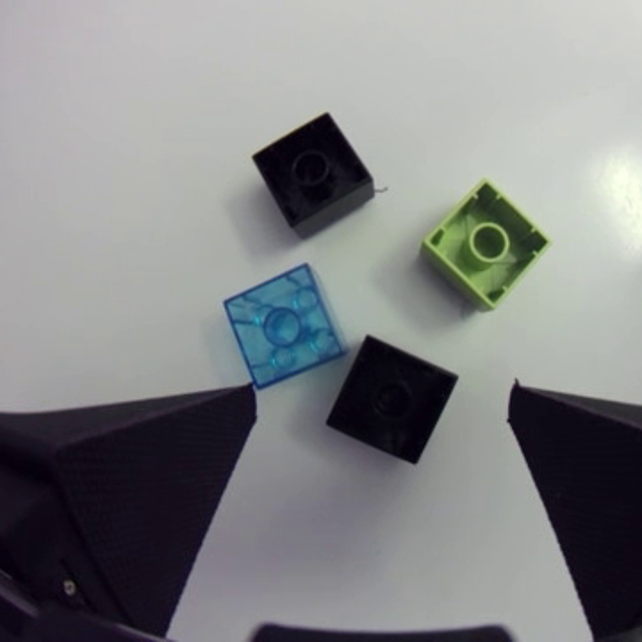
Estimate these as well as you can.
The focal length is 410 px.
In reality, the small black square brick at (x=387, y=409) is 3 centimeters wide.
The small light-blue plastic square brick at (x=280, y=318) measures 3 centimeters across.
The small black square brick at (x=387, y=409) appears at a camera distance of 13 centimeters.
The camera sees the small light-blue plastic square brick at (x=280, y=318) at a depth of 13 centimeters.
